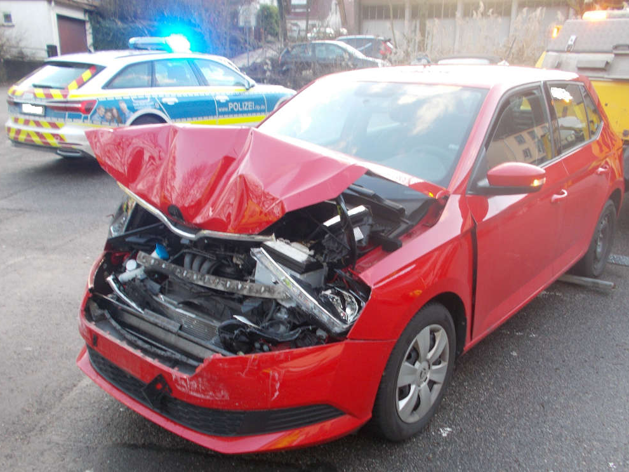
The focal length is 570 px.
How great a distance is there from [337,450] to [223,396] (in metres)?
0.78

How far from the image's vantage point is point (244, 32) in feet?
60.3

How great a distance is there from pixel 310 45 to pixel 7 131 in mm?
8411

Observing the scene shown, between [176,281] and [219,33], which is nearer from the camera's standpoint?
[176,281]

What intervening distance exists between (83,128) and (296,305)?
20.0 feet

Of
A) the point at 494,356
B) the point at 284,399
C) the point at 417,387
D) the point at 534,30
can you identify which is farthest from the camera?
the point at 534,30

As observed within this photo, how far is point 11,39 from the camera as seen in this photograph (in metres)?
22.5

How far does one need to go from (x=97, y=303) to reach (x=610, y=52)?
6170 mm

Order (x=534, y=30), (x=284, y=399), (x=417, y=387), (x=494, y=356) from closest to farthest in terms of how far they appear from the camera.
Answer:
(x=284, y=399), (x=417, y=387), (x=494, y=356), (x=534, y=30)

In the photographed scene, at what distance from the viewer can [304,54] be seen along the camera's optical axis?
574 inches

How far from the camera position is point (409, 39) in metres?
13.7

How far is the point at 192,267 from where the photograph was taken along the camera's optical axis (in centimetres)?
290

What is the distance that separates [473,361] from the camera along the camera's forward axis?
144 inches

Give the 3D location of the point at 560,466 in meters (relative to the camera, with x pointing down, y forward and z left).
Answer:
(1.11, 2.74, -1.18)

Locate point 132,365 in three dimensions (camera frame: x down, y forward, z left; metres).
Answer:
(0.59, 2.59, 0.83)

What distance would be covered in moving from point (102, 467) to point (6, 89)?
796 inches

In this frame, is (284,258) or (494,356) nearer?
(284,258)

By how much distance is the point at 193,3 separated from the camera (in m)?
20.1

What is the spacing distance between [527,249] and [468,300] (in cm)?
72

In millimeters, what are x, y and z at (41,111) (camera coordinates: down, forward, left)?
(-1679, 7681, 3684)

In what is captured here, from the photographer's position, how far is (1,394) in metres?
3.21

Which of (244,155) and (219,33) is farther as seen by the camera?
(219,33)

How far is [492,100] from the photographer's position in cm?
336
